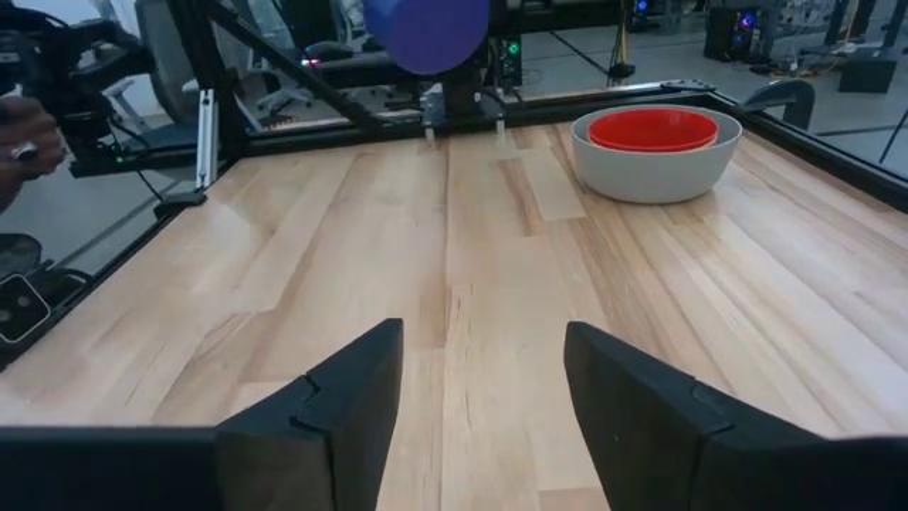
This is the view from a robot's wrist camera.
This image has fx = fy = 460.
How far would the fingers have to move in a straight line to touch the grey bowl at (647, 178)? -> About 37.2 centimetres
